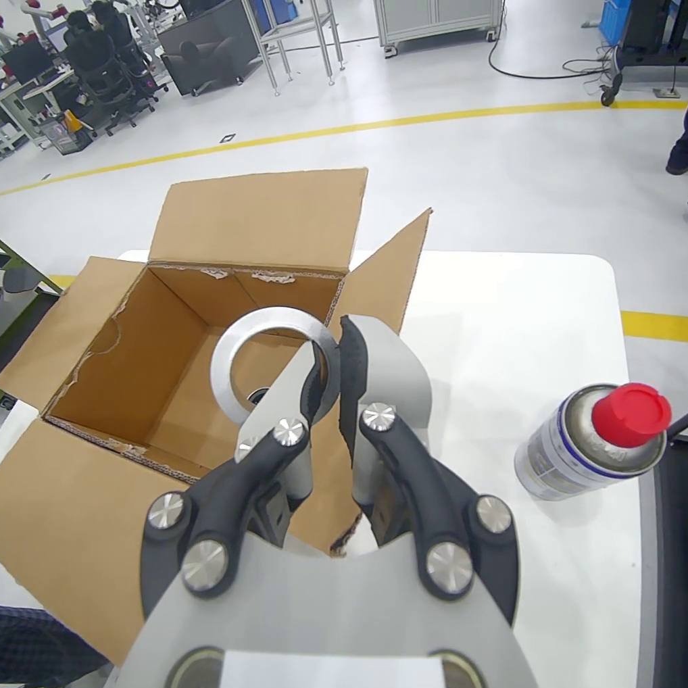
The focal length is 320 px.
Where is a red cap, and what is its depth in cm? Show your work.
Pixel: (632, 415)
Edge pixels: (601, 436), (660, 395)
Size in the image = √((660 - 601)² + (436 - 395)²) = 72 px
Physical size ≈ 4.0 cm
Depth = focal length × physical size / size in the image = 320 × 4.0 / 72 = 17.8 cm
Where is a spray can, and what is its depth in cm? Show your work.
Pixel: (605, 434)
Edge pixels: (576, 391), (608, 484)
Size in the image = √((608 - 576)² + (484 - 391)²) = 98 px
Physical size ≈ 6.2 cm
Depth = focal length × physical size / size in the image = 320 × 6.2 / 98 = 20.2 cm
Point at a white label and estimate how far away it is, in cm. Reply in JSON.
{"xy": [257, 682], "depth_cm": 4.3}
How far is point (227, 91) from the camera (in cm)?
323.8
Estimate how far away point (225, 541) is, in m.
0.060
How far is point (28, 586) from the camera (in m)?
0.232
